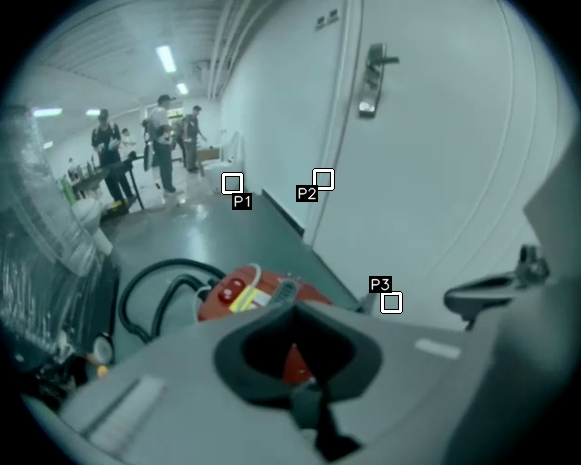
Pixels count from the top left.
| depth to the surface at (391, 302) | 1.7 feet |
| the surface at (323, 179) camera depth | 2.3 feet |
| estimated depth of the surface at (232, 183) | 7.5 feet |
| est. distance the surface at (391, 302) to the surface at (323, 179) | 2.3 feet |
